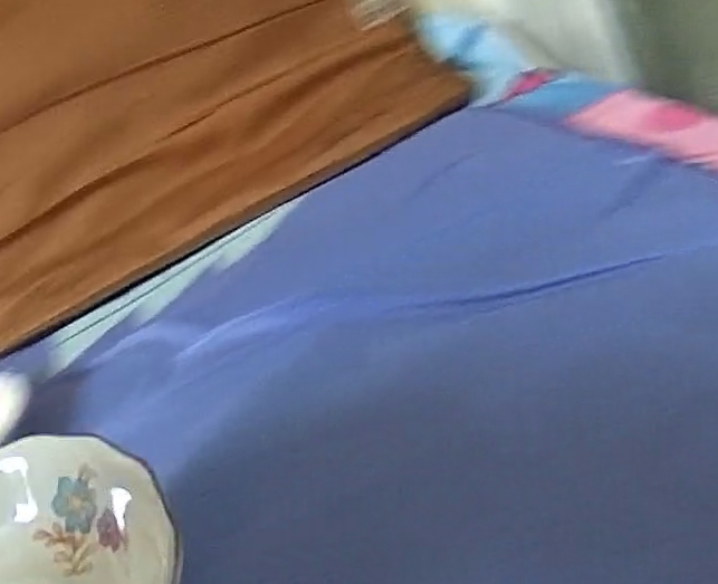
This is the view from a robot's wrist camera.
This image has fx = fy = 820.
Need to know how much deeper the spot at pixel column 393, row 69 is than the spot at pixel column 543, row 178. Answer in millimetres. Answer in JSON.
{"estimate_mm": 227}
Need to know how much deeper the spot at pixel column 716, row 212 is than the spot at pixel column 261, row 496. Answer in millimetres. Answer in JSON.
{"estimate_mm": 38}
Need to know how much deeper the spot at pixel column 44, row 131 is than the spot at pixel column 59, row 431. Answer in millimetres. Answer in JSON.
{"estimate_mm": 179}
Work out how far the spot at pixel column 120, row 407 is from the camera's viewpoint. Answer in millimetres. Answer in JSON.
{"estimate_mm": 327}
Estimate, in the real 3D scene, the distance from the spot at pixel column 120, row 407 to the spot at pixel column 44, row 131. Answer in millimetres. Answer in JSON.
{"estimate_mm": 267}
